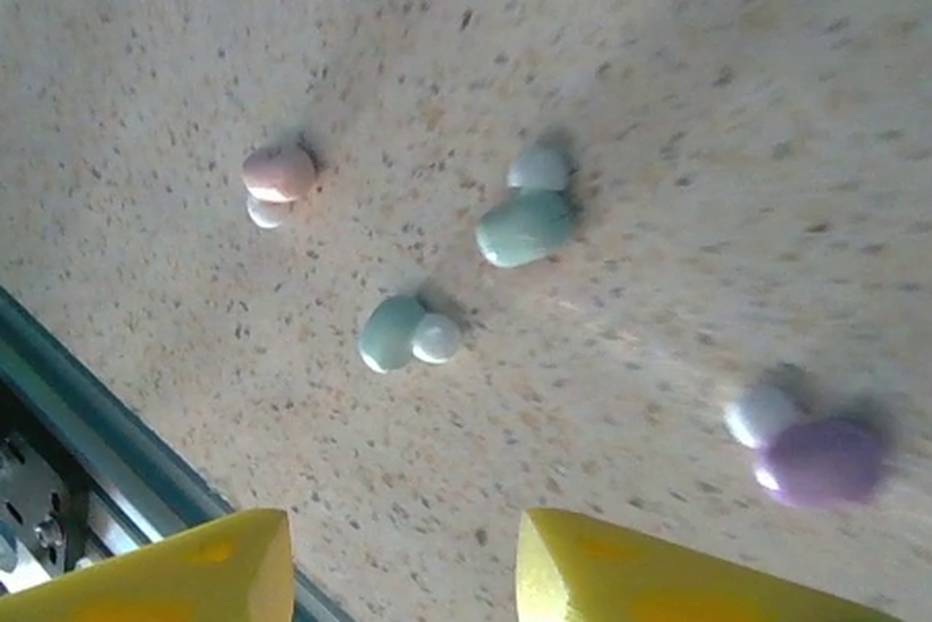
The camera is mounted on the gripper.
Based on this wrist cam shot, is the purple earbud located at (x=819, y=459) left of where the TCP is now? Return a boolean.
false
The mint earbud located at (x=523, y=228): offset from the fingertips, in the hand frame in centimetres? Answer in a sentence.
The fingertips need to go 2.6 centimeters right, 0.1 centimeters up and 8.8 centimeters forward.
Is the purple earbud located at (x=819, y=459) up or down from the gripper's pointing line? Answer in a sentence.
For pointing at the purple earbud located at (x=819, y=459), the required vertical shift in the tool frame is down.
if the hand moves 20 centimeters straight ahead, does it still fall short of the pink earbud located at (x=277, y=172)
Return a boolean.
false
